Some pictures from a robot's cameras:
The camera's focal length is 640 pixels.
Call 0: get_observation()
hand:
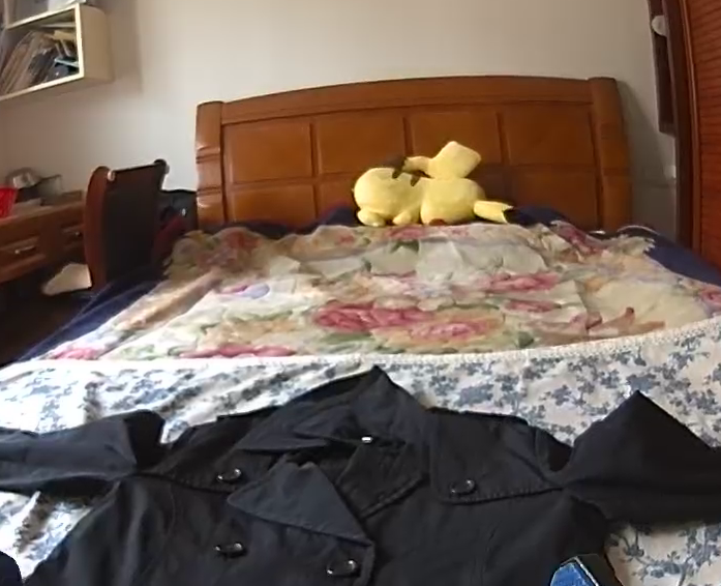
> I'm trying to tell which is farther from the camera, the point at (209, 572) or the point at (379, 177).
the point at (379, 177)
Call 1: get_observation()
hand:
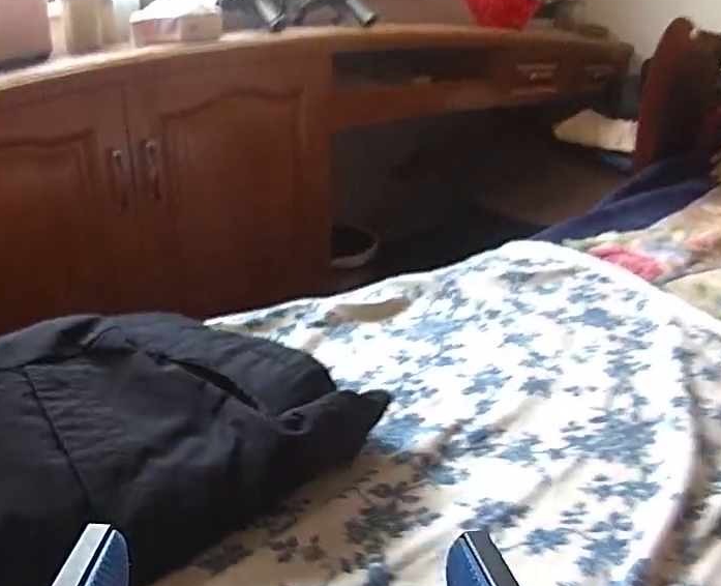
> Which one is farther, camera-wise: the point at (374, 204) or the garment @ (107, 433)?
the point at (374, 204)
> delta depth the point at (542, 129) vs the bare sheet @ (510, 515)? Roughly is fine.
1.2 m
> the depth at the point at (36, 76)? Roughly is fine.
0.8 m
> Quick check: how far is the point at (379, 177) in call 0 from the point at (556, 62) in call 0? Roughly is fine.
0.8 m
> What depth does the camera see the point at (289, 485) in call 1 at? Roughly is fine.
0.4 m
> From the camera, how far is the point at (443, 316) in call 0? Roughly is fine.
1.2 m
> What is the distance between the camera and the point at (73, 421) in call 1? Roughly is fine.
0.4 m
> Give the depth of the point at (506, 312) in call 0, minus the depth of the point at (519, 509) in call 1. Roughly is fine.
0.8 m
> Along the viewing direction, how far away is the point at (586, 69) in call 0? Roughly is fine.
2.0 m
